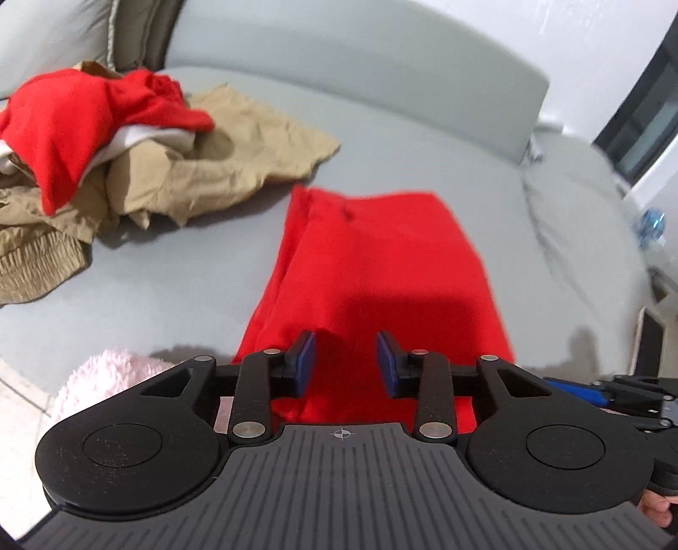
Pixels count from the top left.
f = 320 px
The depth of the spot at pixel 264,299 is 22.4 cm.
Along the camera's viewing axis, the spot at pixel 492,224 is 44.8 cm out.
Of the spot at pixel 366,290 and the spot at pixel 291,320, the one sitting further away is the spot at pixel 366,290.
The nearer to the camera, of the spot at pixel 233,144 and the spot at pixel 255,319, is the spot at pixel 255,319.
